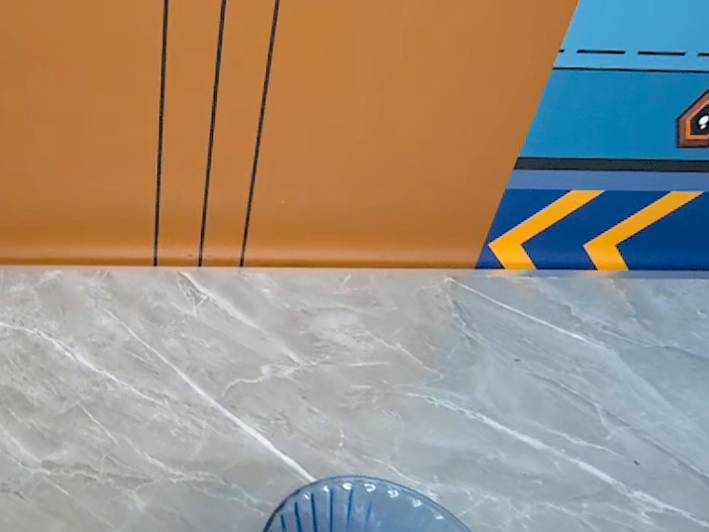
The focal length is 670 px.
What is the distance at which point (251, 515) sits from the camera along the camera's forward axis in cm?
35.4

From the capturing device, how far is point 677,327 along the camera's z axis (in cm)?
58.5

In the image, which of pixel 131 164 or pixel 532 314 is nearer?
pixel 131 164

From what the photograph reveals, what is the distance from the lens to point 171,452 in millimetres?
372

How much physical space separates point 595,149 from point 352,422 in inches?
11.77

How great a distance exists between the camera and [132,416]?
0.385 meters

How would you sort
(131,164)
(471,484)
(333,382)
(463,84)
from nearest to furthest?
(471,484) → (333,382) → (131,164) → (463,84)

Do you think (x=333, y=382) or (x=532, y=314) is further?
(x=532, y=314)

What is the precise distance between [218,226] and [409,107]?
0.163m

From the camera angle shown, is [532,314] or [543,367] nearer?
[543,367]

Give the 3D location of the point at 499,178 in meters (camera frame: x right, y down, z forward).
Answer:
(0.104, -0.062, 0.587)

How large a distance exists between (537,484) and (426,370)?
9.6 centimetres

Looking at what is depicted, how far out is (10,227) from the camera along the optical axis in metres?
0.479

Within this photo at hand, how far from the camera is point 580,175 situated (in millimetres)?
607

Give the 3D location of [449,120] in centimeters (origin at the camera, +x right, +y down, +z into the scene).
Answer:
(6.1, -9.9, 54.5)

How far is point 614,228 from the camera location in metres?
0.648

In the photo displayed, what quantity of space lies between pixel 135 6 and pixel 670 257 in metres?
0.502

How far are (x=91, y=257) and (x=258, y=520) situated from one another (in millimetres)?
267

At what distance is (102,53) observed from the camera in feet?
1.428

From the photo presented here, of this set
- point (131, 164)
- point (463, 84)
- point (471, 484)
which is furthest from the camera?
point (463, 84)

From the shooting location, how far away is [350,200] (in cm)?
55.8

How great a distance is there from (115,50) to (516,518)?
0.366m

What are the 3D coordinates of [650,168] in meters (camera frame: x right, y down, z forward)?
(0.218, -0.068, 0.623)
